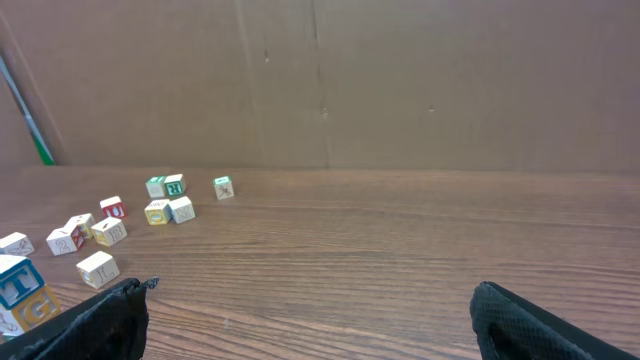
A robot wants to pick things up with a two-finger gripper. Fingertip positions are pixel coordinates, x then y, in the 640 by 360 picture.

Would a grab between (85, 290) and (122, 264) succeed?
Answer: Yes

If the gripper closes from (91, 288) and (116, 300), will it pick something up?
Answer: No

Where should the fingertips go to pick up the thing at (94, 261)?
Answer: [[82, 290], [118, 261]]

